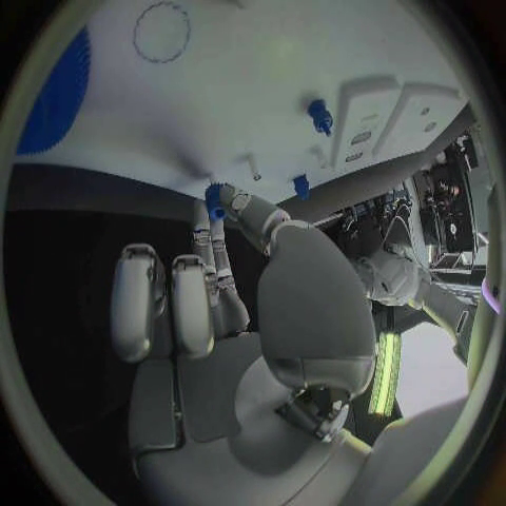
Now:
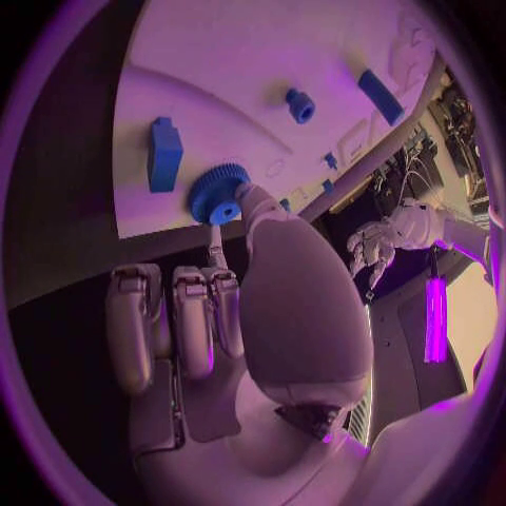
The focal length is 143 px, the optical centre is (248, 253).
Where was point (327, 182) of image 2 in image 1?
[301, 179]
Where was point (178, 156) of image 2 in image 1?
moved
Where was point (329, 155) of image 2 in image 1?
[320, 106]
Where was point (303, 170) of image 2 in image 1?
[259, 105]
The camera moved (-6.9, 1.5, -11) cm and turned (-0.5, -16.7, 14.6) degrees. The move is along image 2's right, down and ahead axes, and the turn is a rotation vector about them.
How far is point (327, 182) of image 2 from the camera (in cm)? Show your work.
In image 1: (301, 179)
Lens distortion: too large to triangulate
Depth: about 26.4 cm
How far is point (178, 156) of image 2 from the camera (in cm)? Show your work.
In image 1: it moved, so can't triangulate
Depth: about 5.3 cm
